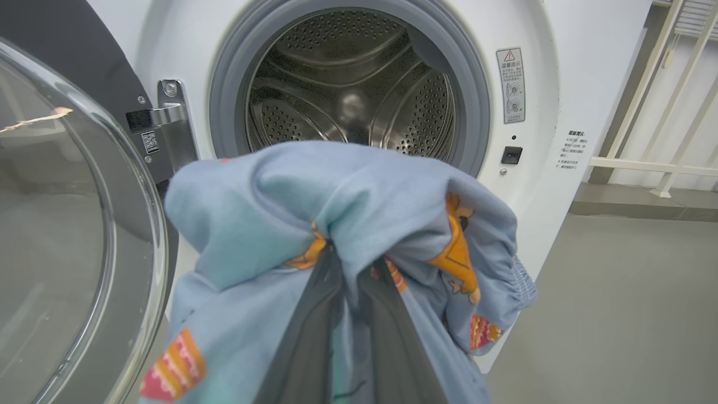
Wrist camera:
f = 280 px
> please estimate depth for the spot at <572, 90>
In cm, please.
~27.6 cm
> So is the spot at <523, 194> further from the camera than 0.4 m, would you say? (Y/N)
N
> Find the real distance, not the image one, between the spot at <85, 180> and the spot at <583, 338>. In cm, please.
~90.7 cm
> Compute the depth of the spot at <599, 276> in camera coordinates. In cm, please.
~81.2 cm
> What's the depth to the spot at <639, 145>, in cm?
~119.4 cm
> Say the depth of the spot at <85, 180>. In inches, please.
~7.6 in
